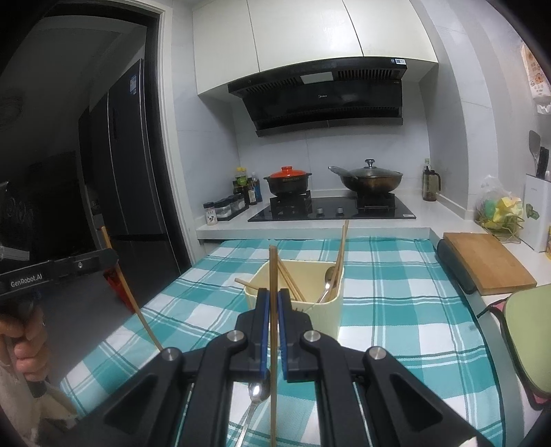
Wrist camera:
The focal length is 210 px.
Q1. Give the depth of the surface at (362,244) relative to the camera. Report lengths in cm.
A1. About 70.2cm.

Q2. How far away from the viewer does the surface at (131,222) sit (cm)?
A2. Its depth is about 112.0cm.

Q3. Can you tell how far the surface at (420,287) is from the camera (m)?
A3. Its depth is about 0.425m.

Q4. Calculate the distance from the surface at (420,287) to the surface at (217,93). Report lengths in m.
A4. I get 1.279m.

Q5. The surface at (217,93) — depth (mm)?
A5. About 962mm from the camera.

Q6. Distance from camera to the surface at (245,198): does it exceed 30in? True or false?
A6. True

